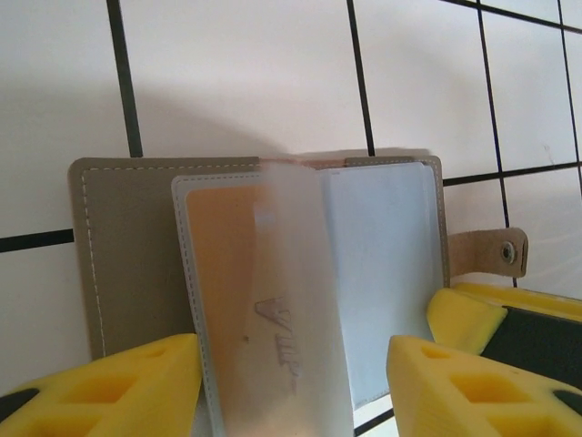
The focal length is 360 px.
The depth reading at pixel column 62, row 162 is 10.5 cm.
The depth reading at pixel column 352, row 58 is 16.0 cm.
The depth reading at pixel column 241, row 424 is 10.2 cm.
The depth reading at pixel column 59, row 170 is 10.4 cm.
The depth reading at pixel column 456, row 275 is 18.5 cm.
